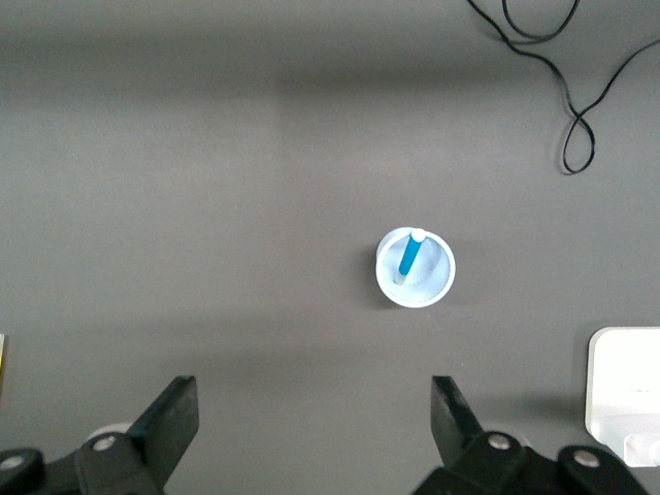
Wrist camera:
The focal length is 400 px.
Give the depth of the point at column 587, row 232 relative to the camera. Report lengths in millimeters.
~542 mm.
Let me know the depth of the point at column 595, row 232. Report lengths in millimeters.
~542 mm.
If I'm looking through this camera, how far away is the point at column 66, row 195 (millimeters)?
~558 mm.
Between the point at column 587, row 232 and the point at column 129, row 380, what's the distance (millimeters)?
~687 mm.
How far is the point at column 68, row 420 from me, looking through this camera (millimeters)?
~598 mm.
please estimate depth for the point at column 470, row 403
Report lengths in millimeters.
~575 mm.
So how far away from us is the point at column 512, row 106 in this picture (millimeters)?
~526 mm.
